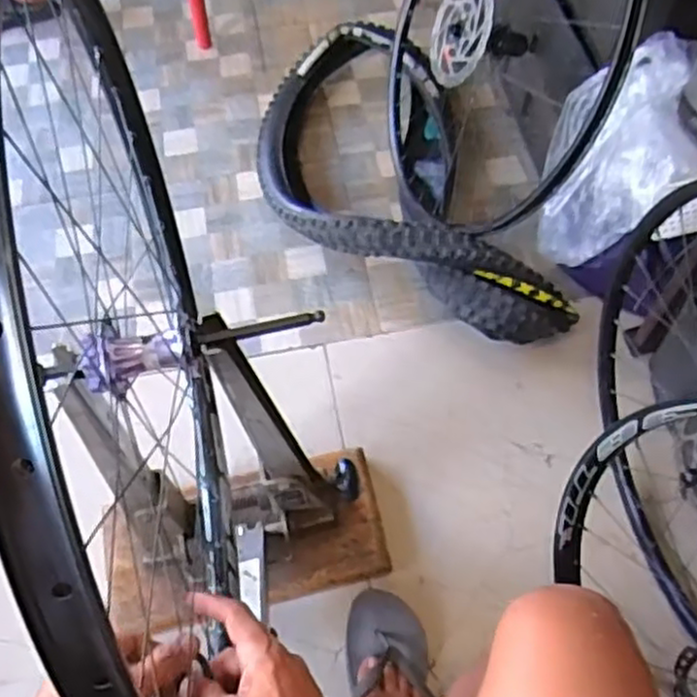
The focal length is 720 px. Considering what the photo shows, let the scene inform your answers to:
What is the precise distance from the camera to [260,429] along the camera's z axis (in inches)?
31.53

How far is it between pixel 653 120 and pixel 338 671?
0.835 metres

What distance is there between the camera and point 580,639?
45.7 cm

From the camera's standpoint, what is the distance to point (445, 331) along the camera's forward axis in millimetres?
1175

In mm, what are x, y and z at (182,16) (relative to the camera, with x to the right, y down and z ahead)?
(-374, -747, 1621)

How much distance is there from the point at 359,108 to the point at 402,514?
82.1 cm

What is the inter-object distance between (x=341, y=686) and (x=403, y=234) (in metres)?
0.633

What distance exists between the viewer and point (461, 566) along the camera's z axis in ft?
3.219

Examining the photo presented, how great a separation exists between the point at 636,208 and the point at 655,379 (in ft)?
0.909

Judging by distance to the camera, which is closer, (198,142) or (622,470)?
(622,470)

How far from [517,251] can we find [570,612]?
89.2 centimetres

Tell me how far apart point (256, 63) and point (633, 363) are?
3.214ft

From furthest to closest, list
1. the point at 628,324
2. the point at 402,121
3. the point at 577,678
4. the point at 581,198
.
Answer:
the point at 402,121, the point at 628,324, the point at 581,198, the point at 577,678

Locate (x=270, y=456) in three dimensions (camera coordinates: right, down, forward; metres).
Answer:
(-0.088, 0.122, 0.813)

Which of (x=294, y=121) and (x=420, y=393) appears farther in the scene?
(x=294, y=121)

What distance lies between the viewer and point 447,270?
1.120 m

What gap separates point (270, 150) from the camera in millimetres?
1304

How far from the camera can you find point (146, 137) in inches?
29.41

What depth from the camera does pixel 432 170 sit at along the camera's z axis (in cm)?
128.5

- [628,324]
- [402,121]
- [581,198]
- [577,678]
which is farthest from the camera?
[402,121]

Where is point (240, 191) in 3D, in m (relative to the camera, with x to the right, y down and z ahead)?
(-0.200, -0.290, 1.334)

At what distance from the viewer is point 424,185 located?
1.278 m

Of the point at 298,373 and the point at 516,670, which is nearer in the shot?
the point at 516,670
